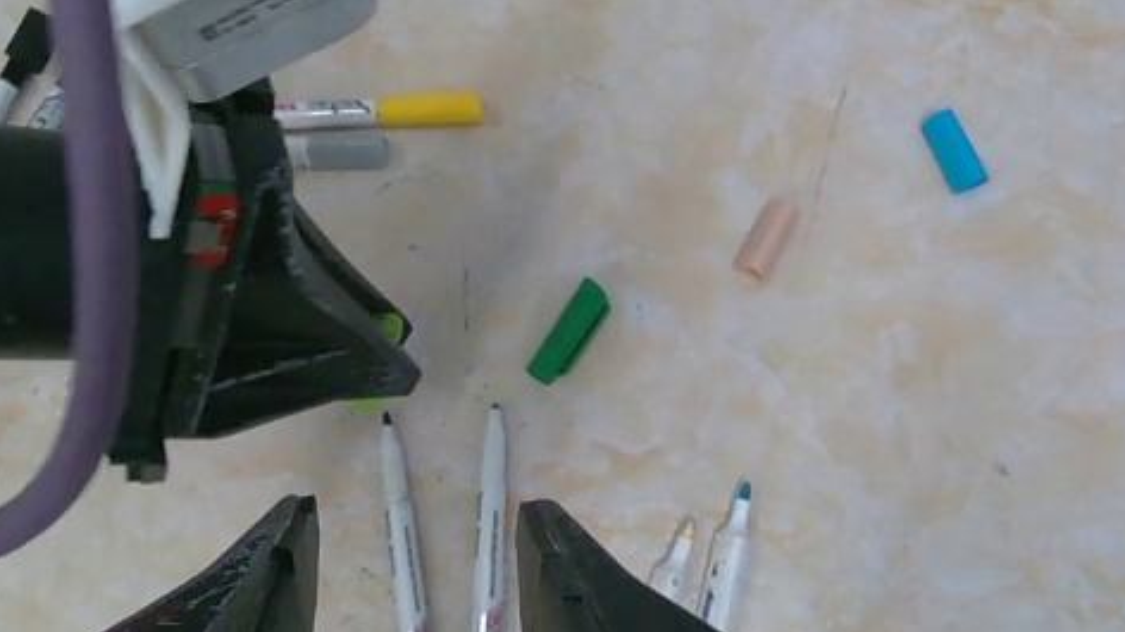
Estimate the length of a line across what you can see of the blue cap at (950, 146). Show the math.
Real size ~ 3.2 cm
Opposite edges: (934, 112), (972, 189)
Size in the image = sqrt((972 - 934)**2 + (189 - 112)**2) = 86 px
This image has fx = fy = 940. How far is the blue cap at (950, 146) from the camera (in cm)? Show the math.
Distance from the camera = focal length * real size / size in the image = 940 * 3.2 / 86 = 35.0 cm
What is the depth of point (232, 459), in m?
0.361
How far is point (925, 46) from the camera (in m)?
0.359
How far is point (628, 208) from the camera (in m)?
0.361
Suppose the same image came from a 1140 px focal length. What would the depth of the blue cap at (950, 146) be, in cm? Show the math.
Distance from the camera = focal length * real size / size in the image = 1140 * 3.2 / 86 = 42.4 cm
